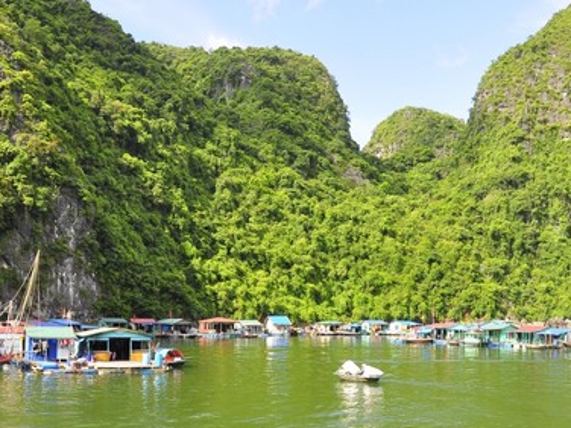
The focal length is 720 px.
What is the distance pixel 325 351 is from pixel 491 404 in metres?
37.2

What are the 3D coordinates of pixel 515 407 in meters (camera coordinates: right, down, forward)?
(11.12, 9.36, 34.69)

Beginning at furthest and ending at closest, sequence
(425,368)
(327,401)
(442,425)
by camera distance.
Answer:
1. (425,368)
2. (327,401)
3. (442,425)

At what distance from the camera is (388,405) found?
34.8m

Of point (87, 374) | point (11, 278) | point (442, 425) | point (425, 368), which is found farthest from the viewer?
point (11, 278)

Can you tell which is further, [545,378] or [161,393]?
[545,378]

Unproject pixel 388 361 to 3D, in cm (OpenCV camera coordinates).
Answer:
(847, 1223, 5932)

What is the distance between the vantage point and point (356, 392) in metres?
39.2

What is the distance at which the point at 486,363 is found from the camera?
197ft

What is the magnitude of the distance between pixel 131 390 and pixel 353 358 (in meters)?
28.7

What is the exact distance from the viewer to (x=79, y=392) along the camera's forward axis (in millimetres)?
36898

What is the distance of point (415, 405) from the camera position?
114ft

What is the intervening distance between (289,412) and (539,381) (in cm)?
2091

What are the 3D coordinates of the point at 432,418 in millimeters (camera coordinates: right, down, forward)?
(6464, 9008, 31673)

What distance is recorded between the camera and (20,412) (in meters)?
30.5

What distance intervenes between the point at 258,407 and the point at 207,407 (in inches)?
95.9

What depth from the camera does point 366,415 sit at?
32054 millimetres

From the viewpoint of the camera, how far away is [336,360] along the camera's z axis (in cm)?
6040

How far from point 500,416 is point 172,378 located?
20355 millimetres

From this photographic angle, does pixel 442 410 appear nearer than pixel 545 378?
Yes

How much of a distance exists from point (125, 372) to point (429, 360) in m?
28.5

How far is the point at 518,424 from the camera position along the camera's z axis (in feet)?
99.6

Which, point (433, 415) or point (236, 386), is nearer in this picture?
point (433, 415)
